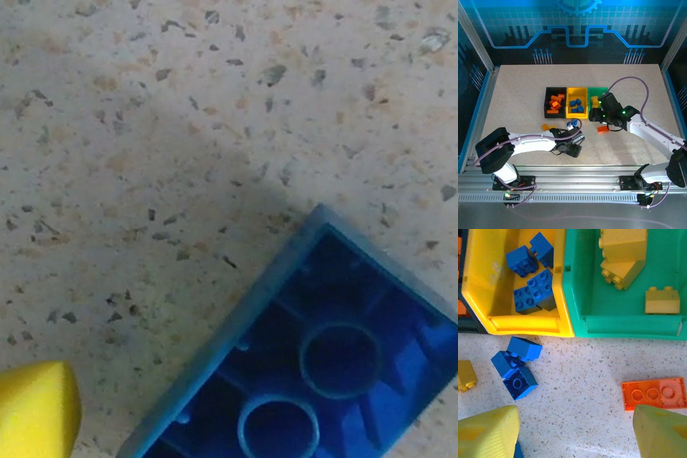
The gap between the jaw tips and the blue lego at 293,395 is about 5 millimeters.
